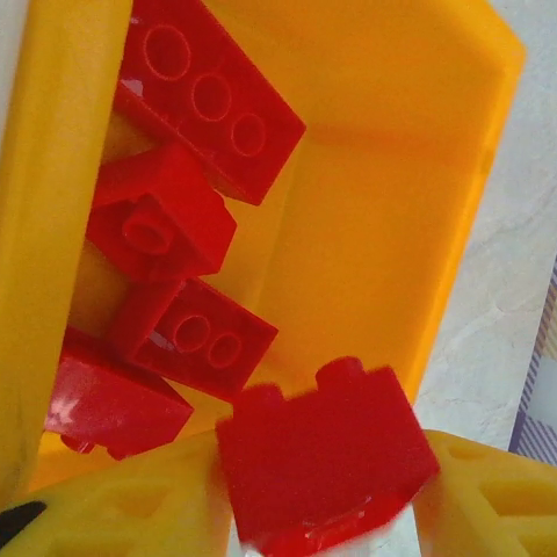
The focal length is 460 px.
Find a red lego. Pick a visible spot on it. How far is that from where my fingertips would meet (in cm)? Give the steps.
Where the fingertips would meet: pixel (323, 452), depth ≈ 9.3 cm
Red lego: pixel (326, 447), depth ≈ 7.3 cm
Forward = object depth - fingertip depth = 7.3 - 9.3 = -2.0 cm
Right of the fingertips ≈ 0.0 cm
Down from the fingertips ≈ -0.8 cm
Total distance = √(forward² + right² + down²) = √((-2.0)² + 0.0² + (-0.8)²) = 2.2 cm
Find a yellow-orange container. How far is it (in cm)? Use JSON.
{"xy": [361, 210], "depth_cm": 15.7}
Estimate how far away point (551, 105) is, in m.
0.33
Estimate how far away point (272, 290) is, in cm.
18.6
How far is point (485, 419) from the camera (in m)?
0.43
